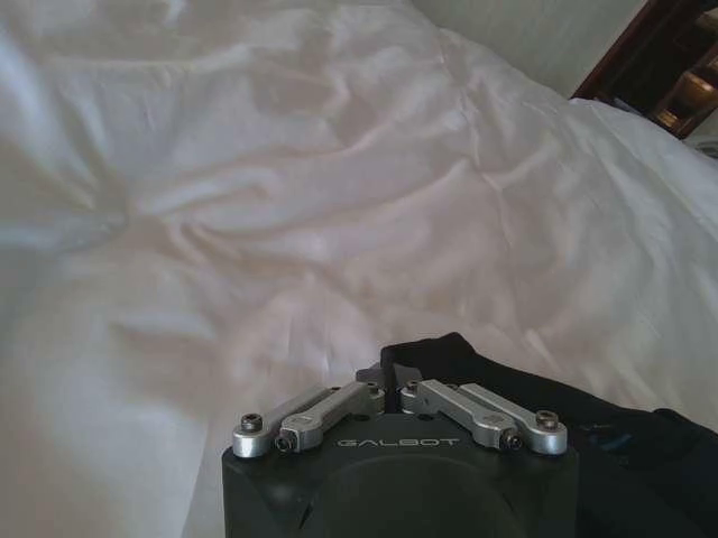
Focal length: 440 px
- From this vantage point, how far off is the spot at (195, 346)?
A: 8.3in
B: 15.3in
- A
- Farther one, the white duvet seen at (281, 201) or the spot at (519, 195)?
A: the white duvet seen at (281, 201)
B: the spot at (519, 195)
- B
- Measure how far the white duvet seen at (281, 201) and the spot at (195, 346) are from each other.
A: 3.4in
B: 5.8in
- B
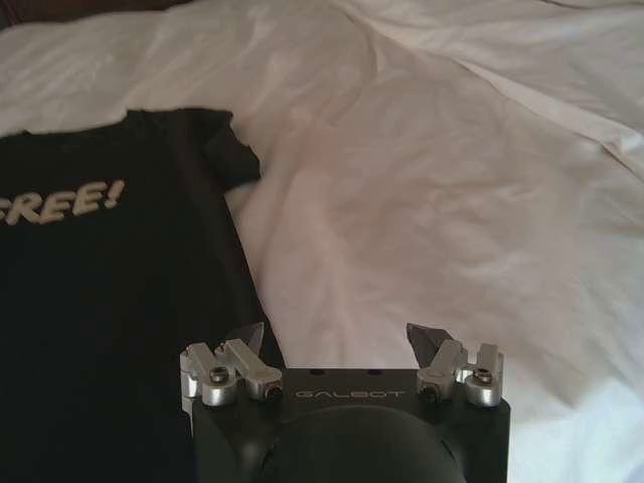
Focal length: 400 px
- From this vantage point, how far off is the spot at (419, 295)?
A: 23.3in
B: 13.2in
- B
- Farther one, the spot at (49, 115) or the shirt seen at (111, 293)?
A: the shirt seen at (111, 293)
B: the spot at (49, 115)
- B
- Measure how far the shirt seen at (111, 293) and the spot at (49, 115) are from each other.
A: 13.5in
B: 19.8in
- B
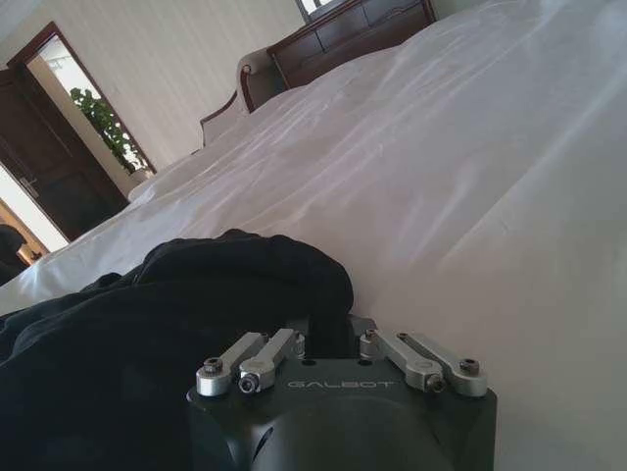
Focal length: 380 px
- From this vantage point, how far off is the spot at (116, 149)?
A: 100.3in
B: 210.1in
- B
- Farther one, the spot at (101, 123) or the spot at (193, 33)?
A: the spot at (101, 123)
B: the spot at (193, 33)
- A
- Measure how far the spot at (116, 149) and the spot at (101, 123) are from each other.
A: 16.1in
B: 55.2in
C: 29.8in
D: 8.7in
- A
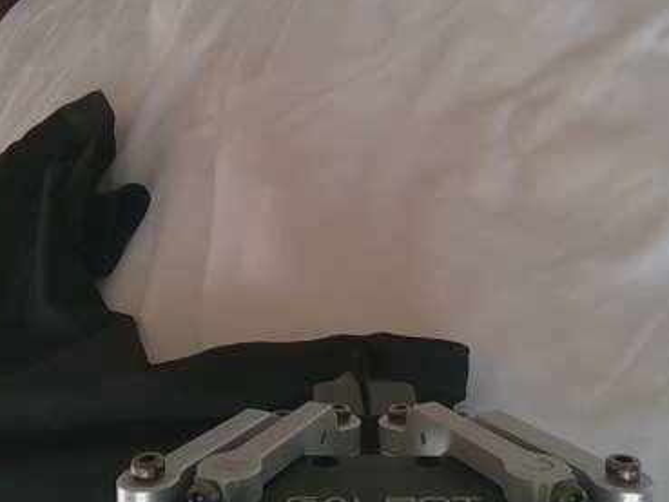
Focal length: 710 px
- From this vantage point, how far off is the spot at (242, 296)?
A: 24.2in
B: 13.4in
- B
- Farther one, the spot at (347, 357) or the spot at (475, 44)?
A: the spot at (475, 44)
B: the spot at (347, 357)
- A
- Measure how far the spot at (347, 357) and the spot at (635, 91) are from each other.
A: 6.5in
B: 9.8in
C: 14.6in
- A
